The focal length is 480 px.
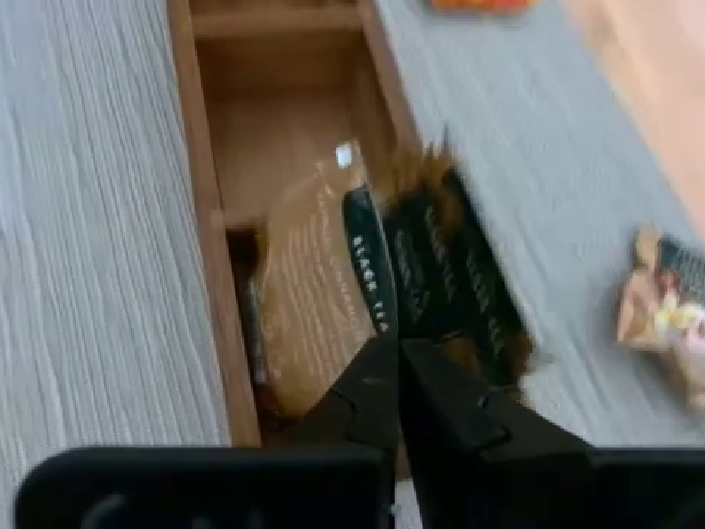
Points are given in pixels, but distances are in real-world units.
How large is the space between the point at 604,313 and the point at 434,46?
0.513 feet

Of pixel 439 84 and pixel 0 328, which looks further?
pixel 439 84

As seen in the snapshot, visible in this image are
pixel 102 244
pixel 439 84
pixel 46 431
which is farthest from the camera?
pixel 439 84

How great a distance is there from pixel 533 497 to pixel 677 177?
0.256 meters

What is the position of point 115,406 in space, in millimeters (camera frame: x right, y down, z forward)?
(-85, 51, 169)

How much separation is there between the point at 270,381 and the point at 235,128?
0.381ft

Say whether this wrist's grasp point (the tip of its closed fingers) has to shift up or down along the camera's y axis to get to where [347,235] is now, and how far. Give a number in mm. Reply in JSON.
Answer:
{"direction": "up", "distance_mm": 27}

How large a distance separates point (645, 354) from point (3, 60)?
308 millimetres

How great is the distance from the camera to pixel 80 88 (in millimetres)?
211

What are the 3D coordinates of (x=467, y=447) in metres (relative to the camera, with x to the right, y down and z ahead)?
(0.015, 0.023, 0.061)

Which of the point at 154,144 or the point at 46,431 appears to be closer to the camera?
the point at 46,431

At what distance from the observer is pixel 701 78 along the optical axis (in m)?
0.269

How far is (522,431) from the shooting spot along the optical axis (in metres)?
0.062

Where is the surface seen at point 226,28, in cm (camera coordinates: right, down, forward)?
(-4.6, -8.6, 17.3)

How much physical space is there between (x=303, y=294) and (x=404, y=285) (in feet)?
0.097

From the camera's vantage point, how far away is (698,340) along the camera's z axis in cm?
20.5

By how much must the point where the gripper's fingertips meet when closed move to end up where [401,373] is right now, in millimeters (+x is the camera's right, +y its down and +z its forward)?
(-1, 1, -21)

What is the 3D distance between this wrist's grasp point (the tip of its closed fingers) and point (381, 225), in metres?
0.037

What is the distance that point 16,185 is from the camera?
0.192 metres

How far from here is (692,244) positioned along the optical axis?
229mm

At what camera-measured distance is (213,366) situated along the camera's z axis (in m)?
0.179

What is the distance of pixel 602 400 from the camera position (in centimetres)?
19.5

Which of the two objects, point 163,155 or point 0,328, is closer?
point 0,328

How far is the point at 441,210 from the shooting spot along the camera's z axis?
0.404 feet

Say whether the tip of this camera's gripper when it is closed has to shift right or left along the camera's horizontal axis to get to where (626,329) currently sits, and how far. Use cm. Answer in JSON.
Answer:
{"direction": "right", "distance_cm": 10.2}

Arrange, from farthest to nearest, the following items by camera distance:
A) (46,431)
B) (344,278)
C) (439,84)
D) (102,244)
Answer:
(439,84)
(102,244)
(46,431)
(344,278)

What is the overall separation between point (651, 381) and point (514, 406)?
0.550 ft
